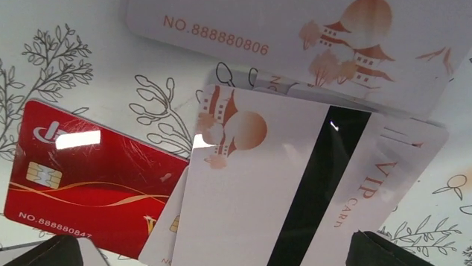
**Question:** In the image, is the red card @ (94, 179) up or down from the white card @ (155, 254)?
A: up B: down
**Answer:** A

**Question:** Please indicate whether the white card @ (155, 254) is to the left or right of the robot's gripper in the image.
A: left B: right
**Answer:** A

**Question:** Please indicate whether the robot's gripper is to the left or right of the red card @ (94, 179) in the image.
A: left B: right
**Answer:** B

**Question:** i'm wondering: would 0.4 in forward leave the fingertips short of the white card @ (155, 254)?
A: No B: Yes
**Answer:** B

